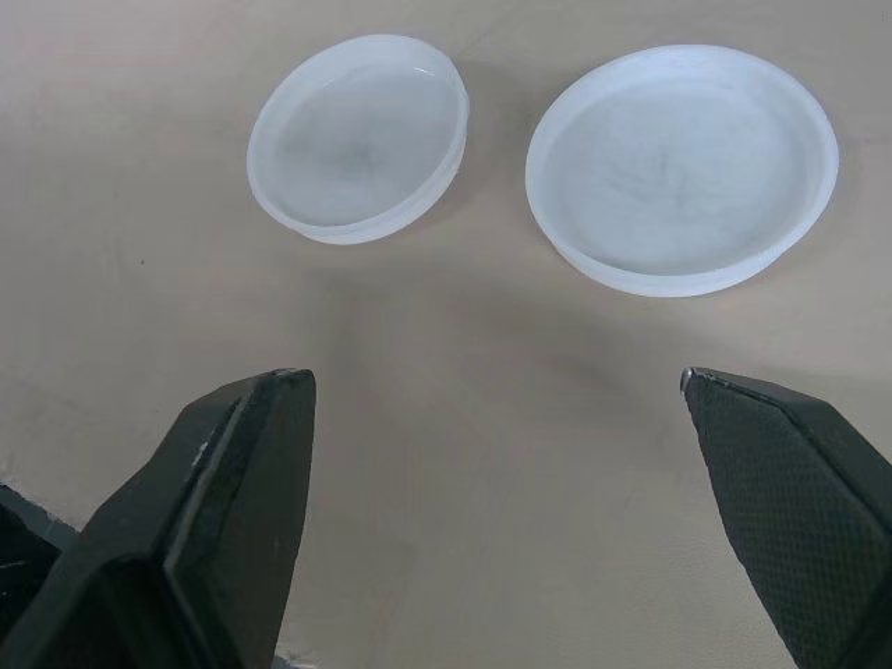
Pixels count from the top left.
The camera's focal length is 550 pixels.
The white lid at (683, 163) measures 64 millimetres across.
